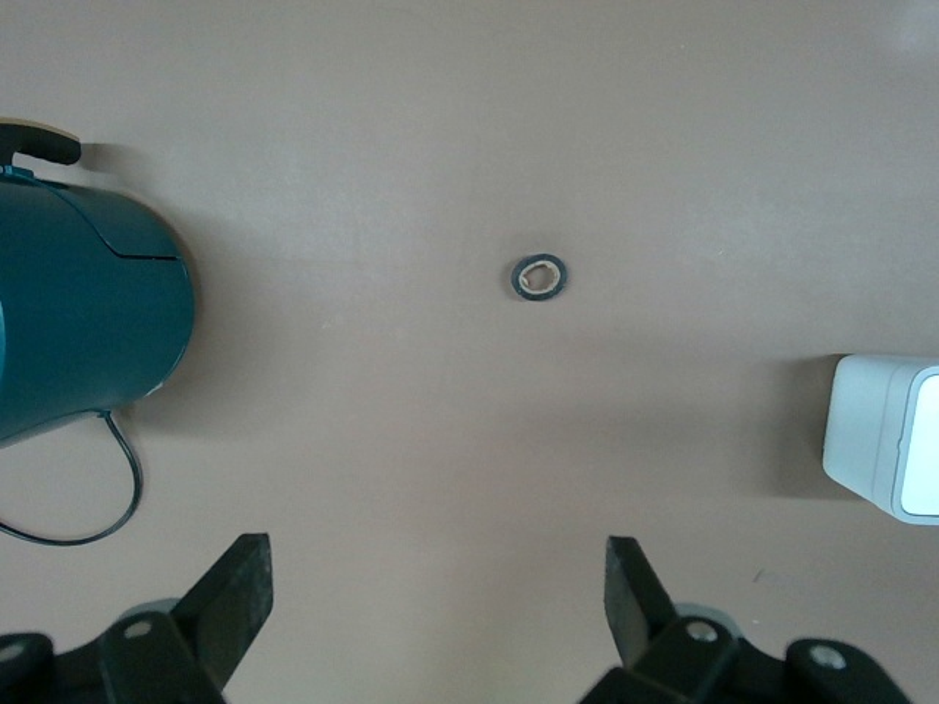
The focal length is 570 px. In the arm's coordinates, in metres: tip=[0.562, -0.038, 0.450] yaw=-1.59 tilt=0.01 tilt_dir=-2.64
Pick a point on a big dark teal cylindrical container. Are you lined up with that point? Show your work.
Big dark teal cylindrical container: pixel (96, 286)
Going straight down, the gripper lands at: (462, 373)
Offset right in the image: about -0.286 m
Offset up in the image: about 0.096 m
Image right, in the arm's axes = (cos(yaw), sin(yaw)) = (cos(-1.59), sin(-1.59)) = (-0.019, -1.000)
Image up, in the arm's axes = (-sin(yaw), cos(yaw)) = (1.000, -0.019)
Move = offset right * image right + offset up * image up = -0.286 * (-0.019, -1.000) + 0.096 * (1.000, -0.019) = (0.101, 0.284) m
Target = tip + move = (0.562, -0.038) + (0.101, 0.284) = (0.663, 0.246) m
Length of the move = sqrt(0.101^2 + 0.284^2) = 0.301 m
Lined up (within 0.02 m)? 0.301 >= 0.02, so no
